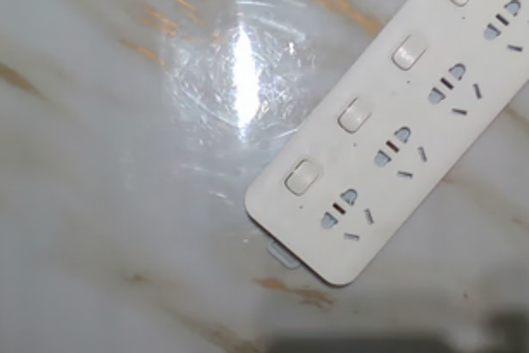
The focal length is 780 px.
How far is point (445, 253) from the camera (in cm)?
42.6
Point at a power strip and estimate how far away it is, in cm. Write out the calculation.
Pixel: (486, 18)
Edge pixels: (369, 47), (474, 138)
Span in the image = sqrt((474 - 369)**2 + (138 - 47)**2) = 139 px
True span ~ 7.1 cm
Depth = focal length * true span / span in the image = 780 * 7.1 / 139 = 39.8 cm
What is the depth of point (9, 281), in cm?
42.8
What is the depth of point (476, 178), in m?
0.426
